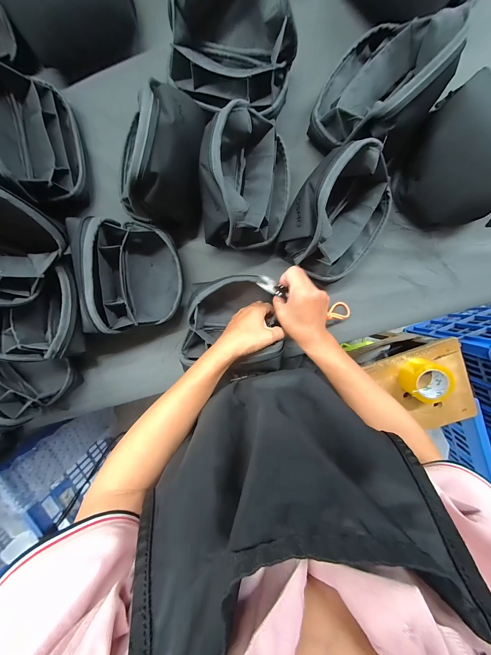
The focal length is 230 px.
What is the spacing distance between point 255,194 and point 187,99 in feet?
0.447

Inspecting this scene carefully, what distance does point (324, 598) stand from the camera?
0.428 feet

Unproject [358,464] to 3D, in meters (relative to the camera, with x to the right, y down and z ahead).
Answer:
(0.091, 0.110, 0.182)

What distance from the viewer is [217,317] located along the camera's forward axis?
1.298 ft

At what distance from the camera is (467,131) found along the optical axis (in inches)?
11.34

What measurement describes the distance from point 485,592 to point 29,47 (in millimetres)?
759

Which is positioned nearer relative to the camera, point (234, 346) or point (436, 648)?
point (436, 648)

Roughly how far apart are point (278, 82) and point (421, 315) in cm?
42.4

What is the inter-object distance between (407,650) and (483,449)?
100.6 centimetres

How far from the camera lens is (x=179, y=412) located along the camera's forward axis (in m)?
0.273

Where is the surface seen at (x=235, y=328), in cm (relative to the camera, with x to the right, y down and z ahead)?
(-1.4, 0.1, 31.5)

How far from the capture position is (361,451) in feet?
0.628

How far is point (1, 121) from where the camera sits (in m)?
0.324

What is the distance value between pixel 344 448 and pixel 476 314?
135.1cm

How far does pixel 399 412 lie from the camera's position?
0.295 m

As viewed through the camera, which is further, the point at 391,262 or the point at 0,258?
the point at 391,262

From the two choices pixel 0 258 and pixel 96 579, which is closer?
pixel 96 579

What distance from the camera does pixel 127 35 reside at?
351mm

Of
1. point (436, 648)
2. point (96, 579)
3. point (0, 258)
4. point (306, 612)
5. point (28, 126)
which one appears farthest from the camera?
point (28, 126)

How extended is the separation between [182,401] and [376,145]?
380mm

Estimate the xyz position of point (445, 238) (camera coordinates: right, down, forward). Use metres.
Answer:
(0.345, -0.153, 0.390)

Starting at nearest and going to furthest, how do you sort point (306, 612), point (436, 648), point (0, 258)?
point (436, 648), point (306, 612), point (0, 258)

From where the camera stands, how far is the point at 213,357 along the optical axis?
0.963ft
